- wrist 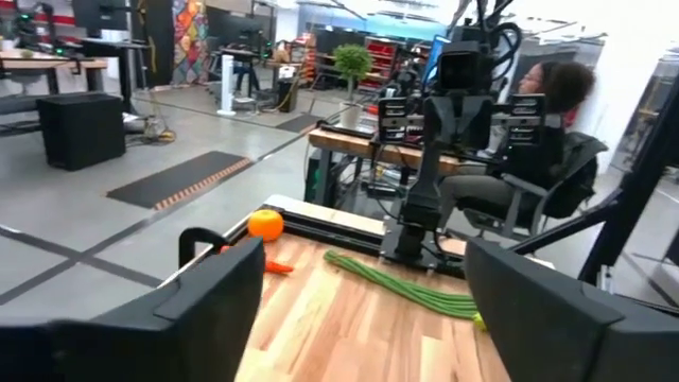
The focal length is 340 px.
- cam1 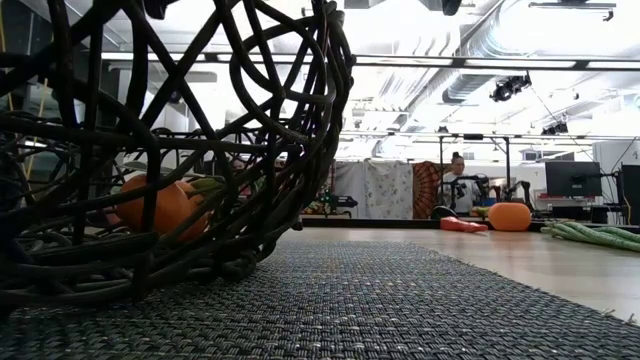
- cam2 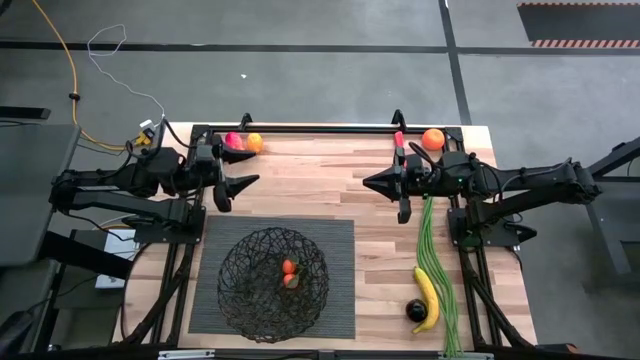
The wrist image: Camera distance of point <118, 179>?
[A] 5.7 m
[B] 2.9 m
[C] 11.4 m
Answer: B
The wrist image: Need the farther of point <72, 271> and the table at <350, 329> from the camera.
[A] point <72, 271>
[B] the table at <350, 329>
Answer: A
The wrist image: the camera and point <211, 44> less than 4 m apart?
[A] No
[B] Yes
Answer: A
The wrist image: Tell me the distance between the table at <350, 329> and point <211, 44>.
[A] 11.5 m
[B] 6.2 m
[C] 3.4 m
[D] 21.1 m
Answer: B
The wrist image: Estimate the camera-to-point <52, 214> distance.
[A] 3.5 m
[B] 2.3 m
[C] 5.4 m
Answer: B
